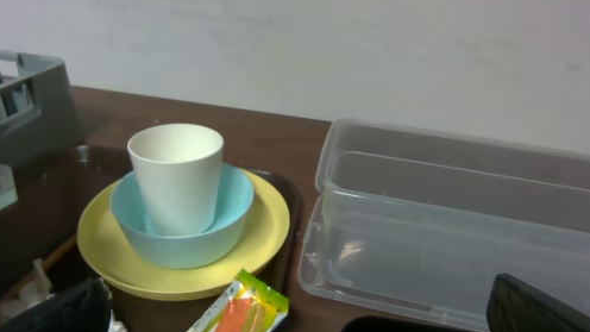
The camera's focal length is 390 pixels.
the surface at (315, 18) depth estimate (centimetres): 54.3
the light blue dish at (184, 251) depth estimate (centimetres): 29.9
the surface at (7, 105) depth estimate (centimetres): 38.8
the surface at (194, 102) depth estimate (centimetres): 63.0
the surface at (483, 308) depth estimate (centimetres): 29.0
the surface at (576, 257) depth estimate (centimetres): 25.1
